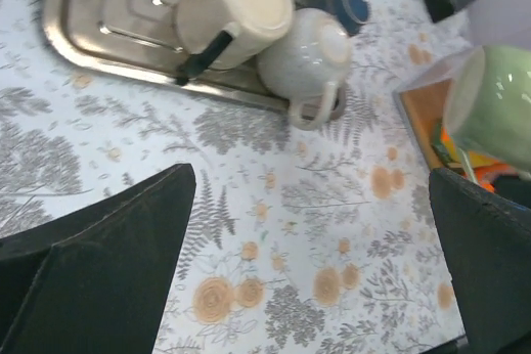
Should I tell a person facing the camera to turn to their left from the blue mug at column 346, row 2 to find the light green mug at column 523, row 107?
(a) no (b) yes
b
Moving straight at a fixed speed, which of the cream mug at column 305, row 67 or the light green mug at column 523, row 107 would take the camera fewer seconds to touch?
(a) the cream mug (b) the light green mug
b
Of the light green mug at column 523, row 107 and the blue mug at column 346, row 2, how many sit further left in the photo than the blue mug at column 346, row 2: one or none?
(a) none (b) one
a
